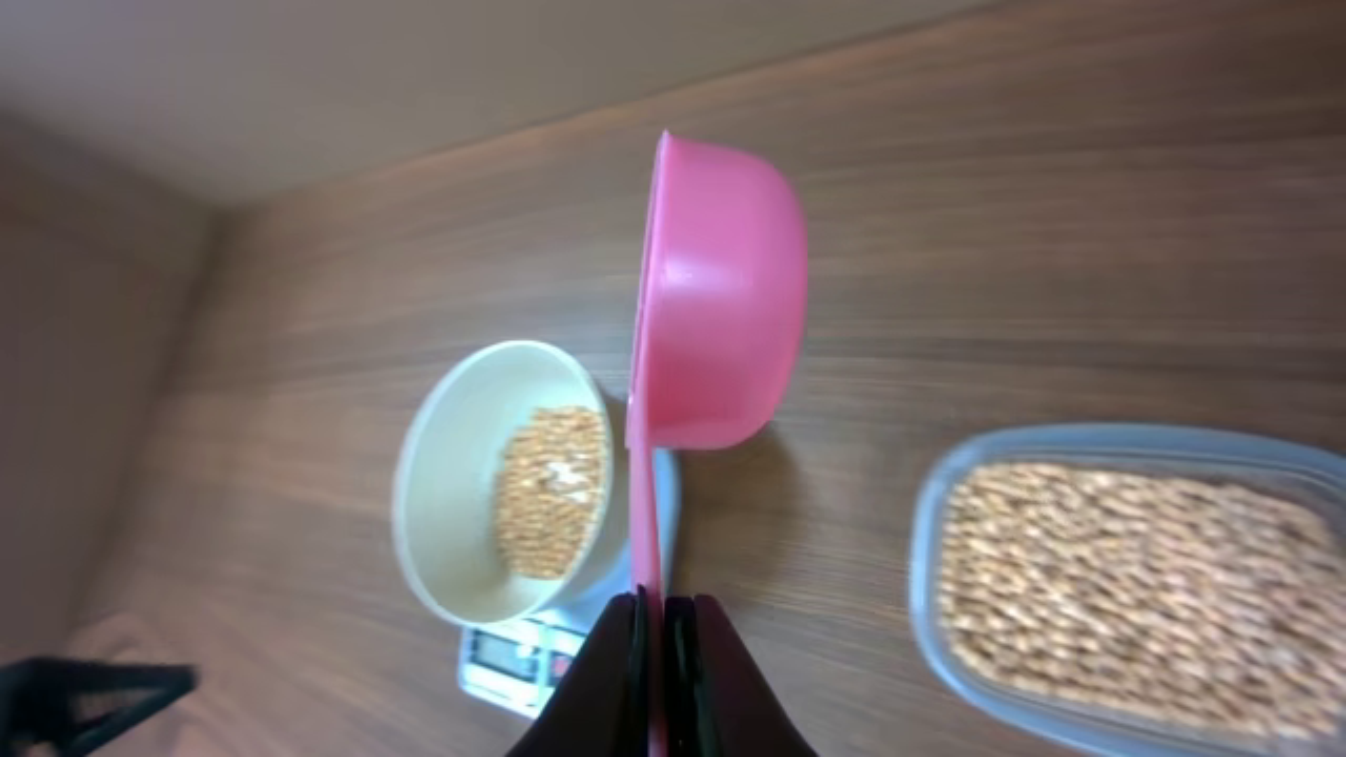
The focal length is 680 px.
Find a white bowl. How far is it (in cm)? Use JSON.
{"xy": [520, 377], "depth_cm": 44.3}
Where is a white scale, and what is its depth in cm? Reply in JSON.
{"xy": [516, 655], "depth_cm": 45.6}
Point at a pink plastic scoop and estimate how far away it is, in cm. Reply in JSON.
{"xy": [726, 242], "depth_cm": 13.0}
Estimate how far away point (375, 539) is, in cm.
59.5
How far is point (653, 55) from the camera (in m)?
0.525
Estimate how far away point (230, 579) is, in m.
0.700
